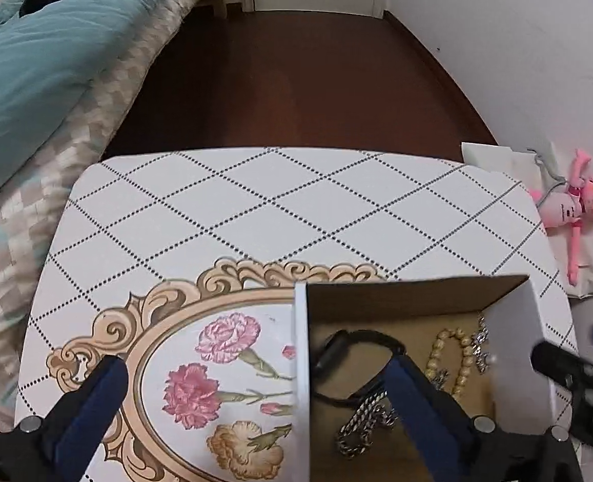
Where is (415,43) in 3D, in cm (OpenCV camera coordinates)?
(69.4, -109.6, 141.4)

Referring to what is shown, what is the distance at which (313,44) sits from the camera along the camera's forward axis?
1.372m

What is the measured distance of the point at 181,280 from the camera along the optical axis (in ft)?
0.786

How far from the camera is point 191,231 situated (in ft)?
0.864

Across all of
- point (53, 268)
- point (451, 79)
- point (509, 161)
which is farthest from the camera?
point (451, 79)

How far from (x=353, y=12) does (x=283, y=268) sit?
2.153 m

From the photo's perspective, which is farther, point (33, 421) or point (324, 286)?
point (324, 286)

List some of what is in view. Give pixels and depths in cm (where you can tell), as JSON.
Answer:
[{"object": "box", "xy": [302, 379], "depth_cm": 14.4}, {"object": "silver chain", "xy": [365, 422]}]

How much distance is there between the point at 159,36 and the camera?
56.3cm

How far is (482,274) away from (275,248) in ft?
0.649

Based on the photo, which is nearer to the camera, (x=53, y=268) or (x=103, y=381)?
(x=103, y=381)

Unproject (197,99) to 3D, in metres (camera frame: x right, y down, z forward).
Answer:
(-0.359, -0.543, 1.065)

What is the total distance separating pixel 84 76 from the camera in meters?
0.319

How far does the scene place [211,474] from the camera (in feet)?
0.546

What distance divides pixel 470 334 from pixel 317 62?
1.359 metres

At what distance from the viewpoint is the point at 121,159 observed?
308mm

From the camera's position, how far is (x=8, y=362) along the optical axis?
19.9 centimetres

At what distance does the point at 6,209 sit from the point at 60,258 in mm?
111
